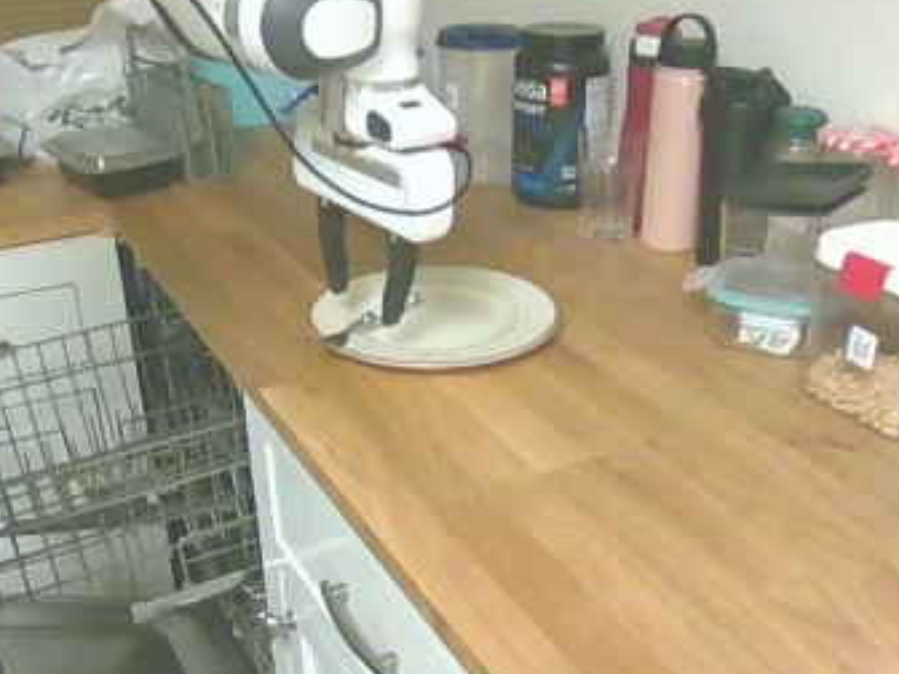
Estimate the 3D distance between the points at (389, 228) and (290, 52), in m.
0.19
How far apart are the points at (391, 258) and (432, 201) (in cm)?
7.8
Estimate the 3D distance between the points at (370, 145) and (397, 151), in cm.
3.2
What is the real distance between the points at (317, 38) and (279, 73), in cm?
4.0
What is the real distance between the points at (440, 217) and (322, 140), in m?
0.15
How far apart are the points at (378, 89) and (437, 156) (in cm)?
7.3
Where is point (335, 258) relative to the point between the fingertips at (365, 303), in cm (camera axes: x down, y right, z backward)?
-4.4, -2.9, -0.6
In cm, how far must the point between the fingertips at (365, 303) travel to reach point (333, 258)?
5.4
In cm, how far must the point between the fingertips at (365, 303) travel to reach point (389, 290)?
6.2
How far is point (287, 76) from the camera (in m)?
0.81
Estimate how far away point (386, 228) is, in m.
0.93
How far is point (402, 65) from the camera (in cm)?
87.8
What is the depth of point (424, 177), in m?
0.87
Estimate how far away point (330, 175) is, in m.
0.97
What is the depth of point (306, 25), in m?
0.79
